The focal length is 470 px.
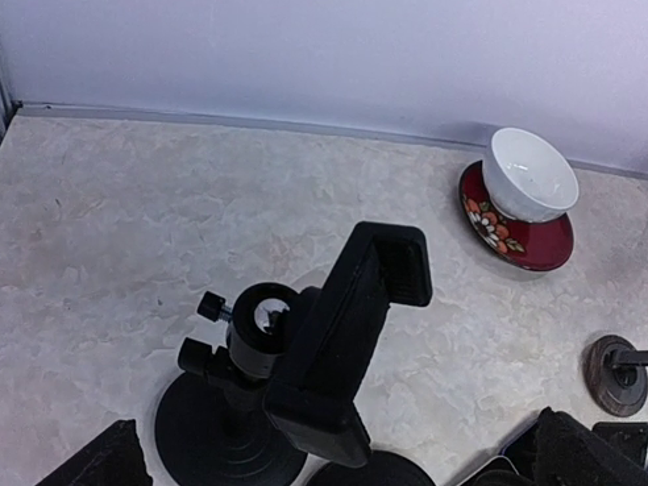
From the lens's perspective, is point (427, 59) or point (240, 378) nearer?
point (240, 378)

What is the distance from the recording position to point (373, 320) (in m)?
0.154

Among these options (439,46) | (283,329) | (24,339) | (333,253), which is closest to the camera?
(283,329)

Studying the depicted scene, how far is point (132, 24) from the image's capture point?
1.335 feet

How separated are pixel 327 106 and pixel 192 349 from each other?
0.397 m

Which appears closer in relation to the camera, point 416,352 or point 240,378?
point 240,378

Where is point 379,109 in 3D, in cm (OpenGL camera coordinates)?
(6.7, 16.0, -54.4)

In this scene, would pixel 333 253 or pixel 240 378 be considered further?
pixel 333 253

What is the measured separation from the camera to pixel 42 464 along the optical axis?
10.51 inches

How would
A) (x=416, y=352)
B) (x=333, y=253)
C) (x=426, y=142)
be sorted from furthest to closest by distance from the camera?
1. (x=426, y=142)
2. (x=333, y=253)
3. (x=416, y=352)

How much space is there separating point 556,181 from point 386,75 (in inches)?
9.15

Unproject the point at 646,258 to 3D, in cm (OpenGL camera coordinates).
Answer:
(45.7, -2.8, -55.3)

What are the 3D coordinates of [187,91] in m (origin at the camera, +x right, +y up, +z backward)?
(-0.154, 0.169, -0.490)

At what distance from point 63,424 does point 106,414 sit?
0.113 feet

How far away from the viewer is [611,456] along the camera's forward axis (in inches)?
2.79

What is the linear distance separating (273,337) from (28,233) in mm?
327

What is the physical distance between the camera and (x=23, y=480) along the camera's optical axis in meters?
0.256

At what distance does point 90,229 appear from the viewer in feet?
1.253

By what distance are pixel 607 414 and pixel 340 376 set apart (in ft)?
1.374

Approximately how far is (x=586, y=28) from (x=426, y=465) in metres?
0.505

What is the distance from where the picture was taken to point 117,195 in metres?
0.409

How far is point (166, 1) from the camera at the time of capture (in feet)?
1.290

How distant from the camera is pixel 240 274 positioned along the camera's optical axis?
397 mm
